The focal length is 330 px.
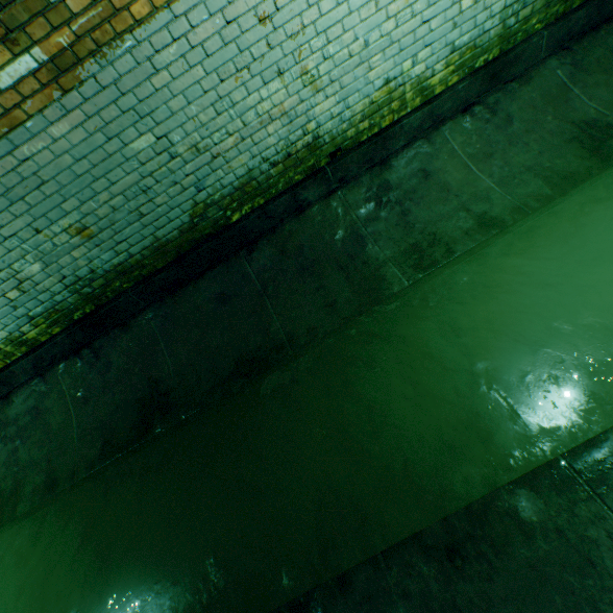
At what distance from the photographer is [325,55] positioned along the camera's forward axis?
2909 millimetres

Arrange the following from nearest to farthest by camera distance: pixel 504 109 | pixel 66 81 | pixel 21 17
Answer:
pixel 21 17 < pixel 66 81 < pixel 504 109

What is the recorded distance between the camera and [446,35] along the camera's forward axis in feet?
10.4

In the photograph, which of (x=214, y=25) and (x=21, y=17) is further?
(x=214, y=25)

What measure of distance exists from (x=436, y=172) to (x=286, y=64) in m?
1.76

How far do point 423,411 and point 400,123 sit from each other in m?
2.84

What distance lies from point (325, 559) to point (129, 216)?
130 inches

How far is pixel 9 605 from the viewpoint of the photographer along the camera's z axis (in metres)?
2.94

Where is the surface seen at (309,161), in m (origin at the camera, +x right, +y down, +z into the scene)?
(0.03, -1.49, 3.49)

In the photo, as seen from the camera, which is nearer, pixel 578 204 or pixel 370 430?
pixel 370 430

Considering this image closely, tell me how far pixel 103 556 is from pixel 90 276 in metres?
2.59

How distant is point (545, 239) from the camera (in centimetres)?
293

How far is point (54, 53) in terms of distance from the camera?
2308 mm

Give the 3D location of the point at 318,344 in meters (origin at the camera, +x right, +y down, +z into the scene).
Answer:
(0.12, 0.37, 3.18)

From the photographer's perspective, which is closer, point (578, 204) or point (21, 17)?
point (21, 17)

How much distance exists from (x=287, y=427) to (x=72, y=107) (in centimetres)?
298

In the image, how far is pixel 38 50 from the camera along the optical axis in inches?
89.4

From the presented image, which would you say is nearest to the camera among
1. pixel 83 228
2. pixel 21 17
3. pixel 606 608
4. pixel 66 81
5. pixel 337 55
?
pixel 606 608

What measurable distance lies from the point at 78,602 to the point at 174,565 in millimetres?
952

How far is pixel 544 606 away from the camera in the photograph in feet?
5.35

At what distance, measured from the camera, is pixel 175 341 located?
3.64m

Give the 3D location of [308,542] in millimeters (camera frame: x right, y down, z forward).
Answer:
(12, 1694, 2331)

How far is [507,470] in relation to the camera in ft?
6.98
